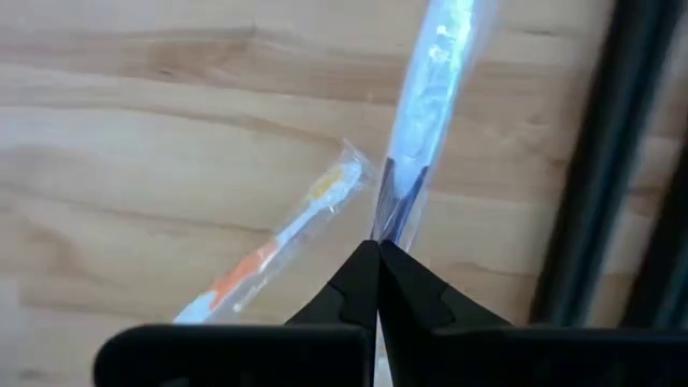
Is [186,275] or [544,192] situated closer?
[544,192]

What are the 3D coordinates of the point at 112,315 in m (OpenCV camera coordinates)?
(-0.151, 0.079, 0.227)

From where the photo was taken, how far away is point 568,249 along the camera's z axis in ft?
0.643

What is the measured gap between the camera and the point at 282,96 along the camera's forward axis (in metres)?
0.189

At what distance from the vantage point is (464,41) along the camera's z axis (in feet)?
0.585

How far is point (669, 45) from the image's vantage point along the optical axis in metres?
0.169

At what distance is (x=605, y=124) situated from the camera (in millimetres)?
179

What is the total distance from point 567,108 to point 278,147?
0.157 metres

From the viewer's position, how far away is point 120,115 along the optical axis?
195mm

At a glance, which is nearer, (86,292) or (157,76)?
(157,76)

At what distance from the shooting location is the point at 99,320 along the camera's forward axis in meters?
0.228

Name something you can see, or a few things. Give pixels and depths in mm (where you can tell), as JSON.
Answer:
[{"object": "clear wrapper", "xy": [424, 102]}, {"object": "orange toothbrush", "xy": [269, 253], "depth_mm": 212}]

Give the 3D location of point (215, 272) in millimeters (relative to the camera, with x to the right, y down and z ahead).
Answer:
(-79, 48, 216)

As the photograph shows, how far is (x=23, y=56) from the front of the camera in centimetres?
18.9

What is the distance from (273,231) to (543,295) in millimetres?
165

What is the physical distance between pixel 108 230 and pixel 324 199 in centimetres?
13.5

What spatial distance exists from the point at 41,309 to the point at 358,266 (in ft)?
0.835
